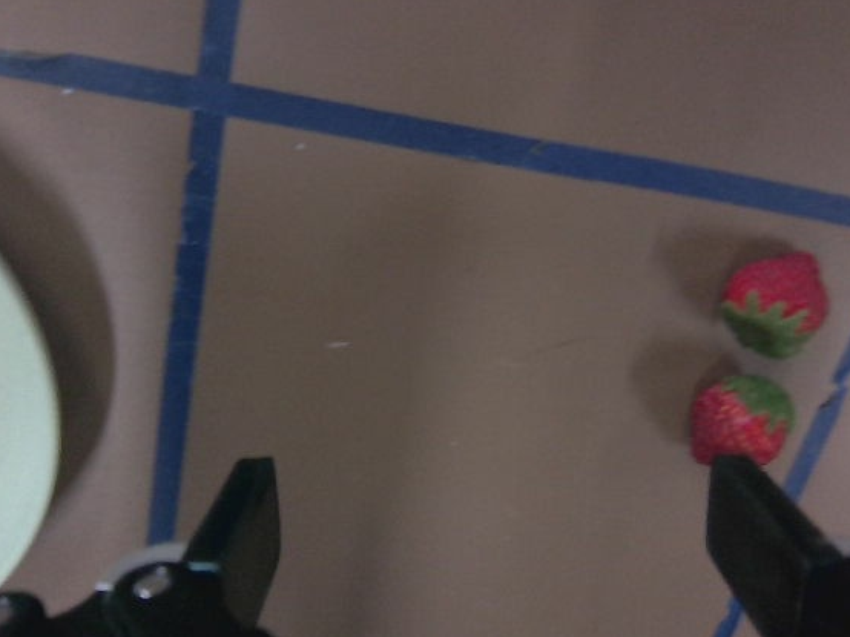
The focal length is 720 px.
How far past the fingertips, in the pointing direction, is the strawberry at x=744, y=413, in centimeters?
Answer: 8.0cm
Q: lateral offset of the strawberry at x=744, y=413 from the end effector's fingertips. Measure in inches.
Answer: right: 3.5in
